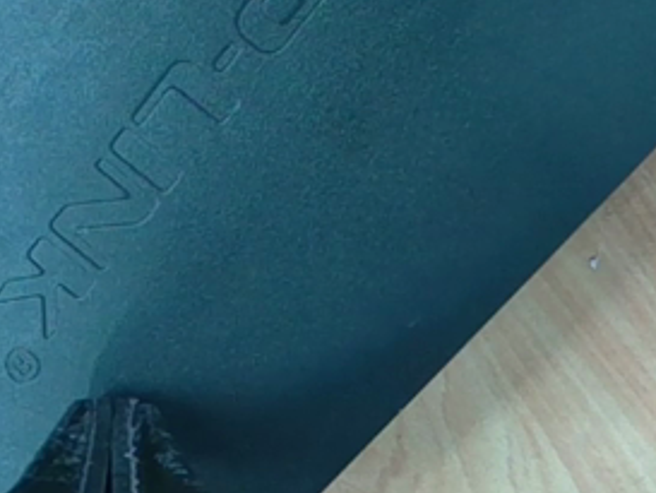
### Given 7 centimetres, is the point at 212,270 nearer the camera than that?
no

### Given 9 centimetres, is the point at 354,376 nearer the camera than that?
no

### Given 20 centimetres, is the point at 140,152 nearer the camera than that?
yes

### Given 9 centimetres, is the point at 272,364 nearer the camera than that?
no

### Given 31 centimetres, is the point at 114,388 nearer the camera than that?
yes

